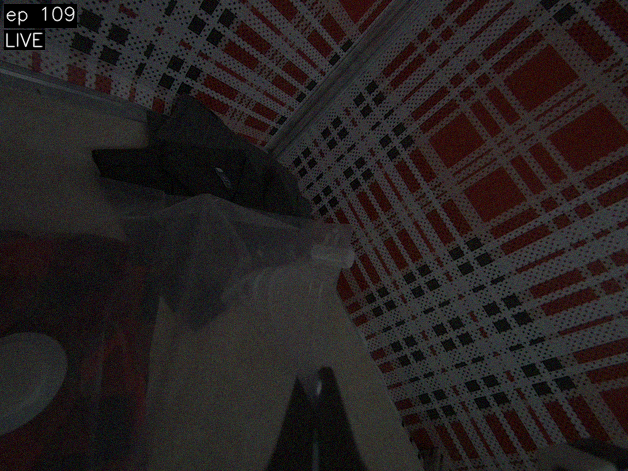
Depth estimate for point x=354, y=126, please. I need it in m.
0.59m.
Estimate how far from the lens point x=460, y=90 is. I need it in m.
0.48m.
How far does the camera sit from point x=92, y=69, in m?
0.37m.
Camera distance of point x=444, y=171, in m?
0.51m.
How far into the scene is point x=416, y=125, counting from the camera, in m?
0.53m.
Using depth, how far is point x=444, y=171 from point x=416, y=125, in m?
0.10m.
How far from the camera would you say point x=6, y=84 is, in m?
0.29m.
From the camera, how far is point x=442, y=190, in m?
0.51m.
